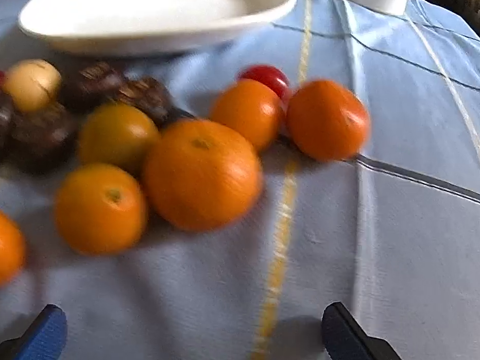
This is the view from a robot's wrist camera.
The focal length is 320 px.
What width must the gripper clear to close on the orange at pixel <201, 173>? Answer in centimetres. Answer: 4.7
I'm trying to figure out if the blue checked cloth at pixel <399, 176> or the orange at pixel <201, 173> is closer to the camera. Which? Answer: orange
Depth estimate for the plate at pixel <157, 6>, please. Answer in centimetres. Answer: 27.0
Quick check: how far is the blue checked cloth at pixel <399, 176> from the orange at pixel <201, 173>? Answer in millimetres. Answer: 123
